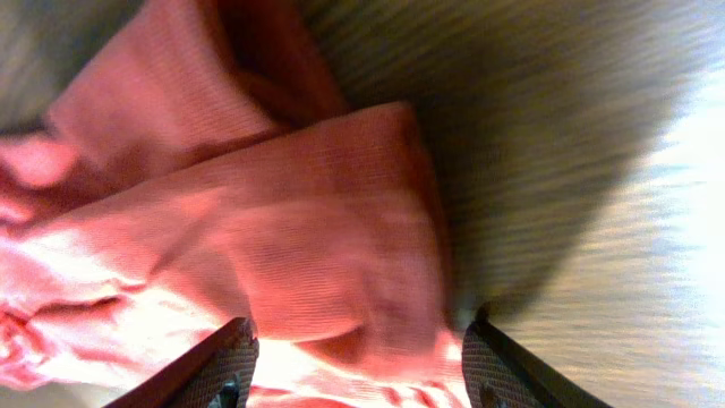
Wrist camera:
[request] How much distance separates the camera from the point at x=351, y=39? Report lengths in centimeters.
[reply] About 6.3 cm.
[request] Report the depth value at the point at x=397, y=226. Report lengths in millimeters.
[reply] About 76 mm.
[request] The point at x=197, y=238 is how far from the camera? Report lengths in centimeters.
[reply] About 9.9 cm.
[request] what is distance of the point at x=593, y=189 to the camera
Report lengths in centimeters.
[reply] About 6.1 cm.
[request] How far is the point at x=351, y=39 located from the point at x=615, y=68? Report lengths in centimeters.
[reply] About 4.0 cm.
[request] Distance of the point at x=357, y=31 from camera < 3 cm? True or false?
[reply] False.
